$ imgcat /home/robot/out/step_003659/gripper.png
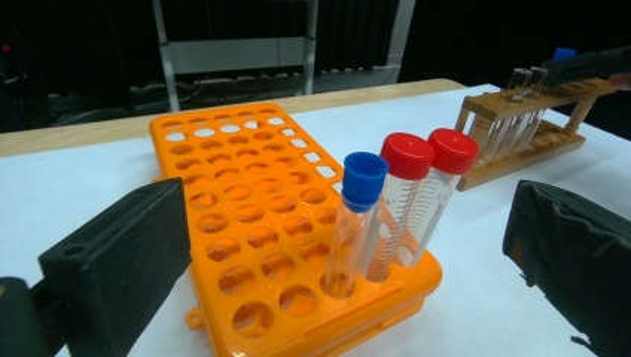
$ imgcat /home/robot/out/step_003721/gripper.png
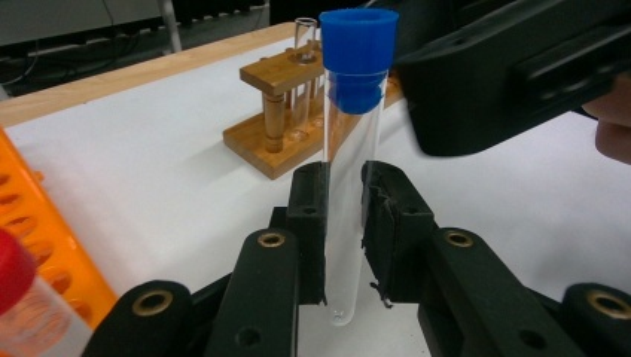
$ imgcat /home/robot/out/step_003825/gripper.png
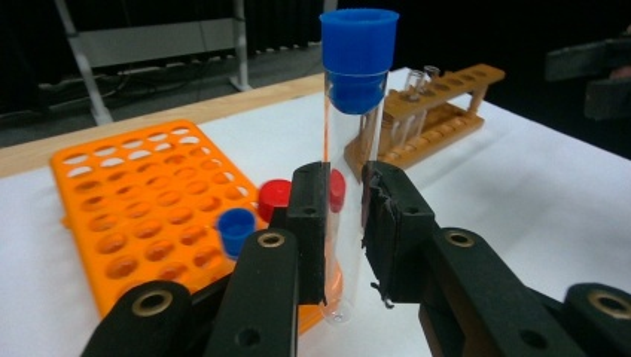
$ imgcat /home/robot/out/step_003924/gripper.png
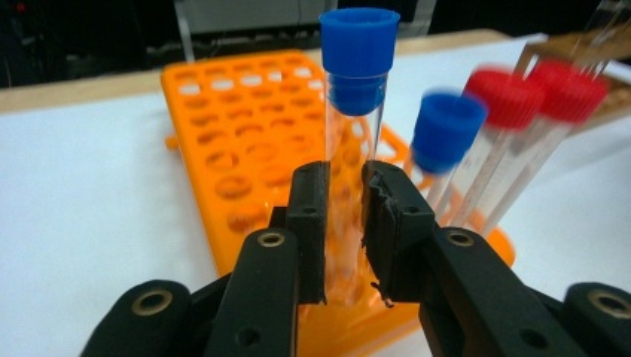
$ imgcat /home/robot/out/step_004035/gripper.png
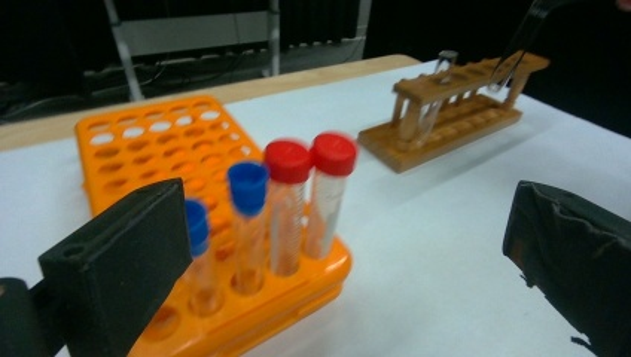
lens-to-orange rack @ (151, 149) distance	25.5 cm.
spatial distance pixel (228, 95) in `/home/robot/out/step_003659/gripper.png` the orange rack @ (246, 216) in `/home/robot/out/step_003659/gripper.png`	190.9 cm.
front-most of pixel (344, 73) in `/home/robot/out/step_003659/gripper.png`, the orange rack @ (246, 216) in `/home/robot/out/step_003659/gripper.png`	The orange rack @ (246, 216) in `/home/robot/out/step_003659/gripper.png`.
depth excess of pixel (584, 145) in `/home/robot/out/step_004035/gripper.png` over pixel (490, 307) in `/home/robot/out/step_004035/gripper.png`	18.9 cm.
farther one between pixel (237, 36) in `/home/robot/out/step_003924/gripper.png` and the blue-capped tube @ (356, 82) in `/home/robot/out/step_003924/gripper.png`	Pixel (237, 36) in `/home/robot/out/step_003924/gripper.png`.
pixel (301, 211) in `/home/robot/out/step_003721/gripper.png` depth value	7.8 cm.
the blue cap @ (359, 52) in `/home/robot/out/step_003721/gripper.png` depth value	5.5 cm.
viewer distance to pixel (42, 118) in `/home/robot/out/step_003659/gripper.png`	149.5 cm.
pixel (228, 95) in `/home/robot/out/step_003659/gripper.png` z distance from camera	197.3 cm.
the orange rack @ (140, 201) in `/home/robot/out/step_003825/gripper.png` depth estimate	23.9 cm.
